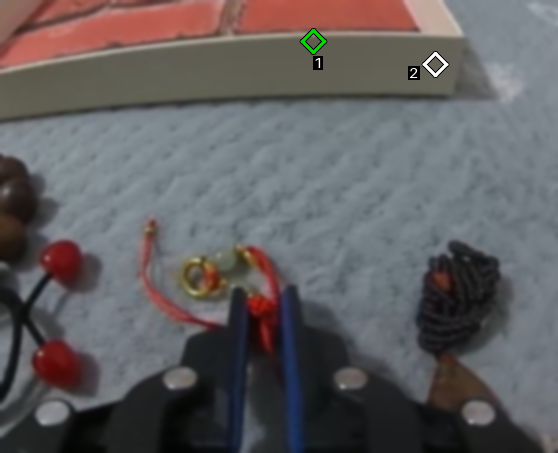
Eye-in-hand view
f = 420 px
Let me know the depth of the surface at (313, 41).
About 16.5 centimeters.
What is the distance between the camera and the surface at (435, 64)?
About 17.1 centimeters.
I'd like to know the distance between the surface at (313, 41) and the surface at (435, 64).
About 5.7 centimeters.
